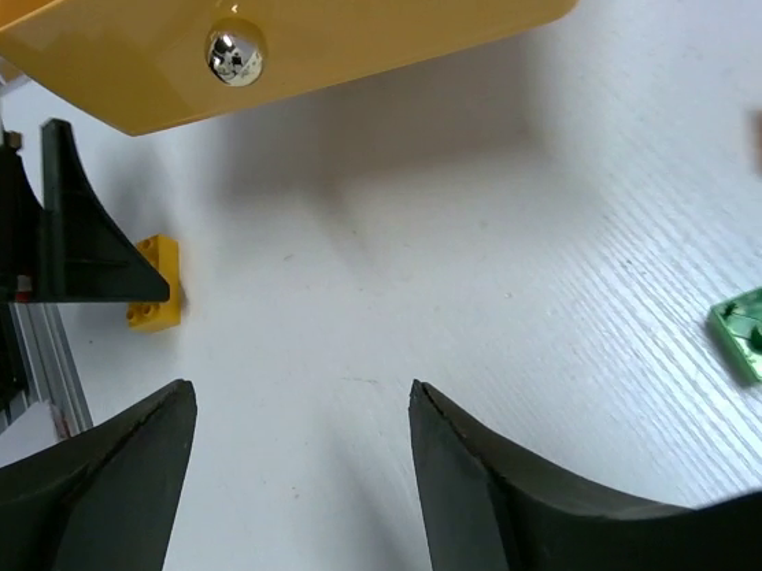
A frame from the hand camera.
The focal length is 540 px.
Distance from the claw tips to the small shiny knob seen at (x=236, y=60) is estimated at 13 centimeters.
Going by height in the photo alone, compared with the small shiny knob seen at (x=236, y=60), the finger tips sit lower.
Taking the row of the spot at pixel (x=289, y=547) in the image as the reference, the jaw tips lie above it.
